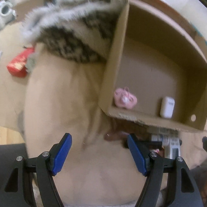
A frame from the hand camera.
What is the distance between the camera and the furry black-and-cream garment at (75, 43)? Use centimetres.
~17.8 cm.
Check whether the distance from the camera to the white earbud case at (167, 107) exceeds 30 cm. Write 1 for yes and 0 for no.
0
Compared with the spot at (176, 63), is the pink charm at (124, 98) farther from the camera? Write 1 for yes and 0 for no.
0
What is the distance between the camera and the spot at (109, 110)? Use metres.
~0.105 m.
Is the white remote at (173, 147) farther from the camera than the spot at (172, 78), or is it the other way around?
The spot at (172, 78).
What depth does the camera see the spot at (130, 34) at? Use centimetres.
~18.3 cm.
